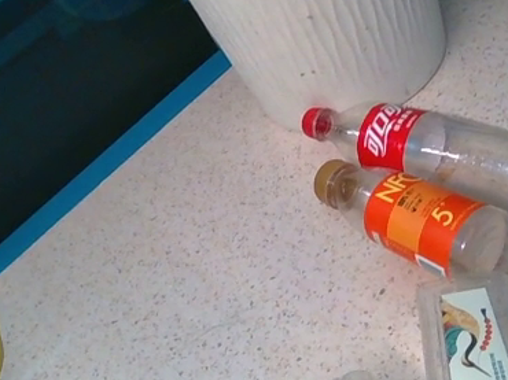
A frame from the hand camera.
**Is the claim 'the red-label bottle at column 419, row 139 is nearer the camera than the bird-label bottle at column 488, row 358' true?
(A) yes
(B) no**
B

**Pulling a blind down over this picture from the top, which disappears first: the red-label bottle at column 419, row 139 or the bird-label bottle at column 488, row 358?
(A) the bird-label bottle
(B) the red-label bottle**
B

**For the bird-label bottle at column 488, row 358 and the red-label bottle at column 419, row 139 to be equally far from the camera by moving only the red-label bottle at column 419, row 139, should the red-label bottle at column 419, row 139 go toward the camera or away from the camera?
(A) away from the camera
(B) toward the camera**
B

